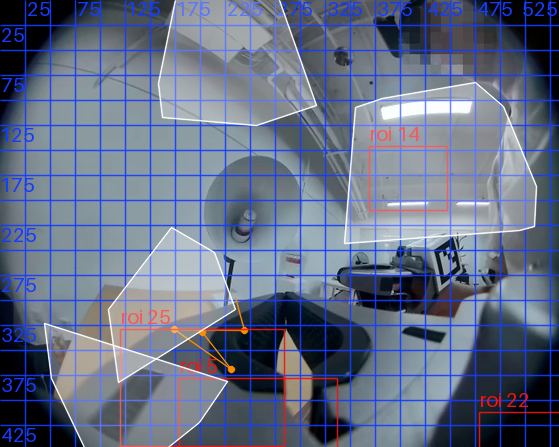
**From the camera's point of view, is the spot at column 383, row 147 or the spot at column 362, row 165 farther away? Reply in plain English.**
The spot at column 362, row 165 is the farther one.

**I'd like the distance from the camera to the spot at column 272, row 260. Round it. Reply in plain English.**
1.5 m or so.

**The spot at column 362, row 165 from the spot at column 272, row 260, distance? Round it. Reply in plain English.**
About 3.7 m apart.

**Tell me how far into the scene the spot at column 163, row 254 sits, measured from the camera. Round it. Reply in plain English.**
Around 0.7 m.

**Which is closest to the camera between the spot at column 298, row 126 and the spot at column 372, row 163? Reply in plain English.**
The spot at column 298, row 126 is closer.

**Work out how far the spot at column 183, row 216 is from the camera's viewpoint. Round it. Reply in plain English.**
About 0.8 m.

